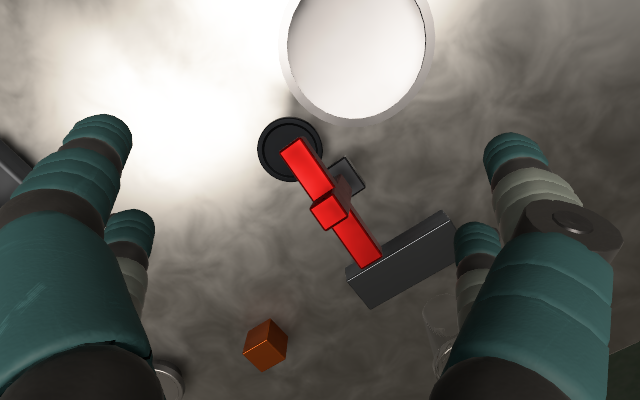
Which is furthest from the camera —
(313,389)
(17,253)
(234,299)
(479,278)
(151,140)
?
(313,389)

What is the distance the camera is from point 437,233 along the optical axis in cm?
36.9

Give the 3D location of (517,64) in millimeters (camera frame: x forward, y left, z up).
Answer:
(334, -187, 128)

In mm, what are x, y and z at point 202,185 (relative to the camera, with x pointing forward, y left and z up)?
(378, 126, 16)

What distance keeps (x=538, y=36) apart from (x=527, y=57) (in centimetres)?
1.9

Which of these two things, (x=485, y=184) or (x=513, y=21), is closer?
(x=513, y=21)

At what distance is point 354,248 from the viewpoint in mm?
230

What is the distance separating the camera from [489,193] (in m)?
0.38

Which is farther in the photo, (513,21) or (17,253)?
(513,21)

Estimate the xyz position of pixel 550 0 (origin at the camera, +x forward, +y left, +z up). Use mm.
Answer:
(314, -205, 178)

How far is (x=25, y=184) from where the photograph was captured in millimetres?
75

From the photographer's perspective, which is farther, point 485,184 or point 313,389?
point 313,389

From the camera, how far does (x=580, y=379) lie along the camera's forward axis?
4.4 cm

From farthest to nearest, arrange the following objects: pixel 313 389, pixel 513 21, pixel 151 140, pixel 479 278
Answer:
pixel 313 389 > pixel 151 140 > pixel 513 21 > pixel 479 278

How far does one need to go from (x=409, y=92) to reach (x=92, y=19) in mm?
294

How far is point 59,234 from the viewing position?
0.06m

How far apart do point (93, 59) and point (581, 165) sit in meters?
0.50

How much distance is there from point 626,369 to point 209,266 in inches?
86.52

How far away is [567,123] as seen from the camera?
354 mm

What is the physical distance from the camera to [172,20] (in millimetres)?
319

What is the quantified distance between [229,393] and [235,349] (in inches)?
3.19

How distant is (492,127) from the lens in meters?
0.36

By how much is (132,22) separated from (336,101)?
19.8 cm
